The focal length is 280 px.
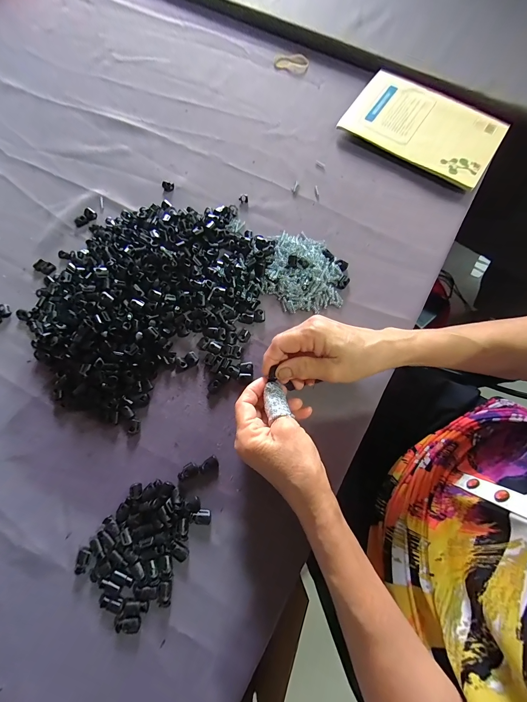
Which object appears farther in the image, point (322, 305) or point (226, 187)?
point (226, 187)

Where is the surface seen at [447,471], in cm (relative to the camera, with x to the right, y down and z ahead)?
(19.0, 12.4, 28.8)

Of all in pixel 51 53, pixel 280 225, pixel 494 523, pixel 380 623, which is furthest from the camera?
pixel 51 53

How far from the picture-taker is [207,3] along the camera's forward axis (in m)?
0.500

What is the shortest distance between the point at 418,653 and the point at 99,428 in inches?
13.42

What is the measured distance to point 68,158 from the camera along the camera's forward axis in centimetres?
40.9

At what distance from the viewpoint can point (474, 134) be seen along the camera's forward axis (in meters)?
0.399

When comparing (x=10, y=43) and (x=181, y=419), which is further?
(x=10, y=43)

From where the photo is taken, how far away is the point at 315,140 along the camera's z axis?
1.359 ft

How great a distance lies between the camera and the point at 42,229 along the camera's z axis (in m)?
0.374

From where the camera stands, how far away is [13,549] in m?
0.273

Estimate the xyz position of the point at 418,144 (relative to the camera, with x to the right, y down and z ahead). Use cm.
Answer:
(21.8, -29.1, 39.3)

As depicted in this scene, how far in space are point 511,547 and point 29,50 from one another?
93.0cm

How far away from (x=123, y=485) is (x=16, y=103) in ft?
1.980

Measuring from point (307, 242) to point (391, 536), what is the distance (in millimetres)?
357

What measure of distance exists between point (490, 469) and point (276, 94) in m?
0.587

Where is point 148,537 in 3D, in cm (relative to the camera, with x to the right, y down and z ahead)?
(-11.1, 18.1, 27.1)

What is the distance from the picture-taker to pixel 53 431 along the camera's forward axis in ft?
1.000

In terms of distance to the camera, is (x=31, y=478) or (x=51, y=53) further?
(x=51, y=53)

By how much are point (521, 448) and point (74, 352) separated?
0.475m

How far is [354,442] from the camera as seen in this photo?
0.960 feet

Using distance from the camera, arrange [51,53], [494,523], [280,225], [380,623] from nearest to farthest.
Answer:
[380,623], [494,523], [280,225], [51,53]

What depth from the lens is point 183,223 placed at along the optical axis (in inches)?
13.80
